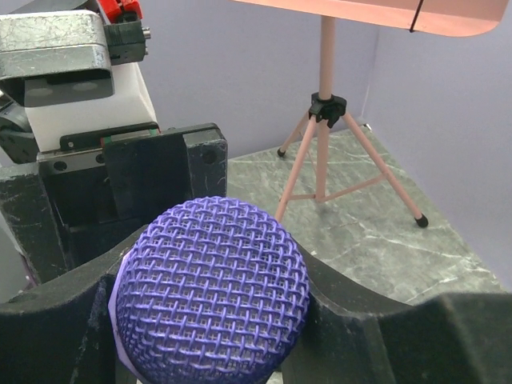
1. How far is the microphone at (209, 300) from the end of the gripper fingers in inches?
2.7 inches.
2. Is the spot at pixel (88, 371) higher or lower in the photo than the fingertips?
Lower.
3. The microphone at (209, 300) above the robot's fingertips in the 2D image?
No.
